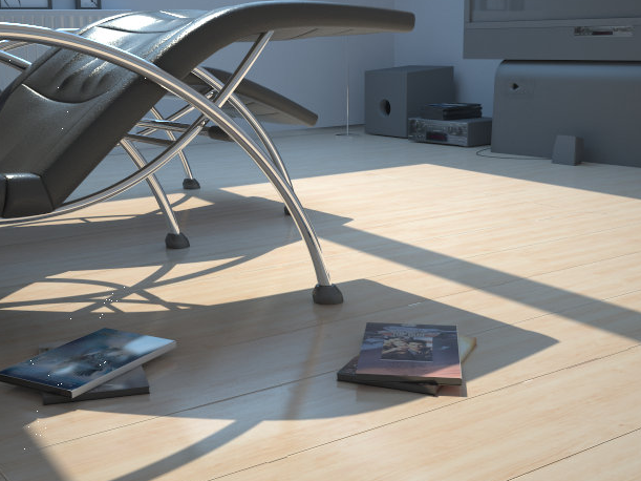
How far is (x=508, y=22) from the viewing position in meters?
4.92

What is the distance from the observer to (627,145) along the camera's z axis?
177 inches

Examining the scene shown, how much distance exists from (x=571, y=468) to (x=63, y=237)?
79.7 inches

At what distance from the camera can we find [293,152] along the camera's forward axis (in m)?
5.16

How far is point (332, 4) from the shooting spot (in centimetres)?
220

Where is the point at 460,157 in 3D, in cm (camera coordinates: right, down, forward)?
(73, -44, 491)

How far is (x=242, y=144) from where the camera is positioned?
2039 millimetres

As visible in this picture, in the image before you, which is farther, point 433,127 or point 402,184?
point 433,127

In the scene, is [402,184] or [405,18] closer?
[405,18]

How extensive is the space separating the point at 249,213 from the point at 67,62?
46.9 inches

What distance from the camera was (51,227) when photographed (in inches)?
125

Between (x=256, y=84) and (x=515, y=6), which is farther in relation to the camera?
(x=515, y=6)

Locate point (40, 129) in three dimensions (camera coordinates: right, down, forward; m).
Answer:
(-0.65, -0.26, 2.11)

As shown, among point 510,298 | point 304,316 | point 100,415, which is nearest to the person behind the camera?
point 100,415

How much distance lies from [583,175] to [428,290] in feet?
6.91

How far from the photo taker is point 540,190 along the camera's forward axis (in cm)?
385

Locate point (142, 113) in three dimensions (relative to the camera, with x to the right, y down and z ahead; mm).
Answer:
(-374, -265, 1922)

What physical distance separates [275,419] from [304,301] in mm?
709

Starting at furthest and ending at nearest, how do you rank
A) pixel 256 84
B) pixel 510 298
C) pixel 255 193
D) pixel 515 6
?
pixel 515 6 → pixel 255 193 → pixel 256 84 → pixel 510 298

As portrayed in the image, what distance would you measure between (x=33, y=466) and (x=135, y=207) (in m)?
2.21

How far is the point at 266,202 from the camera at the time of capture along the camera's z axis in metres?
3.63

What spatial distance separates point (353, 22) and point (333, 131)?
3.98m

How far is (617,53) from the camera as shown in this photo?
177 inches
